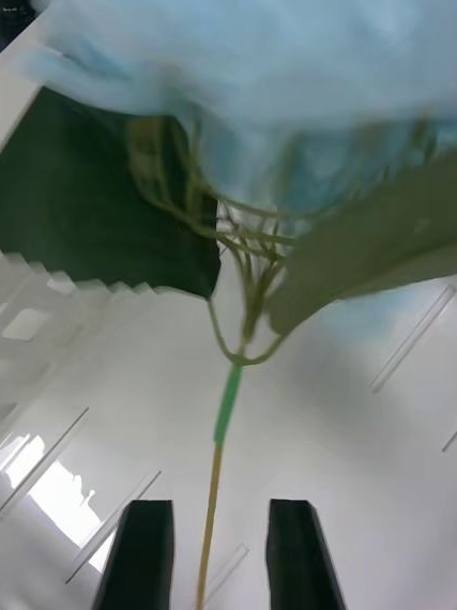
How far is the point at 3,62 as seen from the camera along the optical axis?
250mm

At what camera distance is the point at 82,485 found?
0.219 metres

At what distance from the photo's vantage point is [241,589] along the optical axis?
0.215m

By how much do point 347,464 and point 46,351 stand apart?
169 mm

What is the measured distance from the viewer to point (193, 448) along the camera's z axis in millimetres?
223

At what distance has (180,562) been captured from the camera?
21.6 cm

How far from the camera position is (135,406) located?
8.86 inches

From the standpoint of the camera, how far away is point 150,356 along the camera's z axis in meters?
0.228

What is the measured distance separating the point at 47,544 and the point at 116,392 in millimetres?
85

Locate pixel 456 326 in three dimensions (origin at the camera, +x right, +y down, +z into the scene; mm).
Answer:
(125, 12, 230)

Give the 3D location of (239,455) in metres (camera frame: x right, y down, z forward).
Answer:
(0.006, 0.080, 0.223)

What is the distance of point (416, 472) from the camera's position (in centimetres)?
22.1

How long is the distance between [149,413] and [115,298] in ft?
0.215

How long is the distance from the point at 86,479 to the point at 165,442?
4.6 centimetres

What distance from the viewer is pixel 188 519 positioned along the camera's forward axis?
0.717 feet

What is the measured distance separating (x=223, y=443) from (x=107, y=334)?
0.281ft

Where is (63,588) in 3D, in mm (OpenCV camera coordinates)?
(-85, 146, 213)

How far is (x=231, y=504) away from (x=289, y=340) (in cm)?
9.2
